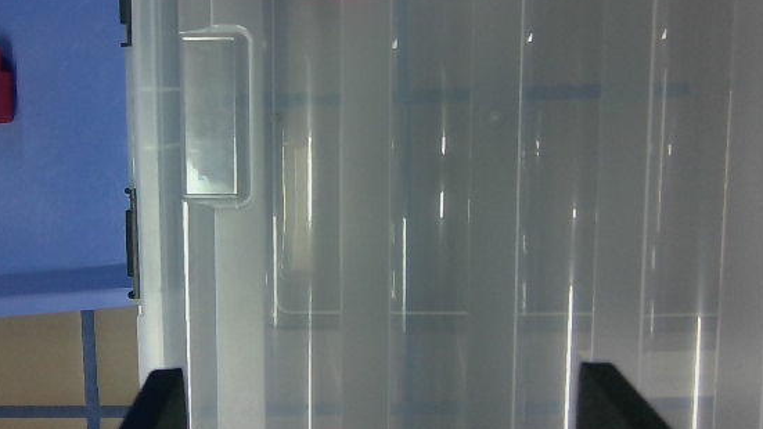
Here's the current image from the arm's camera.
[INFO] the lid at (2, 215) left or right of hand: Left
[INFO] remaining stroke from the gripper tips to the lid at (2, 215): 311 mm
